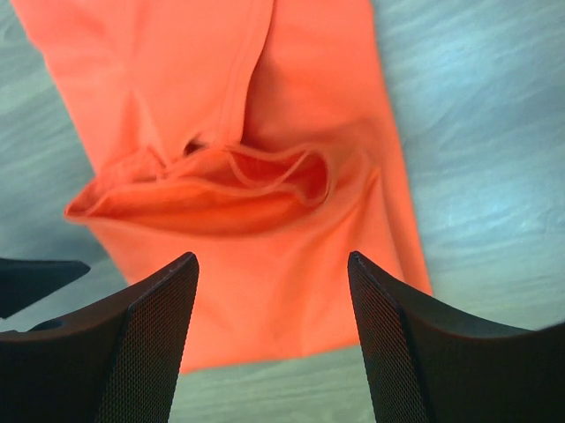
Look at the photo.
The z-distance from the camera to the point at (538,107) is 7.5 in.
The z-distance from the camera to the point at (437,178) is 8.5 in.
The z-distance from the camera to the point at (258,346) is 10.4 in.
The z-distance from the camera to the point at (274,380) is 12.0 in.
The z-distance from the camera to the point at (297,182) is 8.7 in.
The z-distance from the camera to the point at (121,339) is 3.2 in.
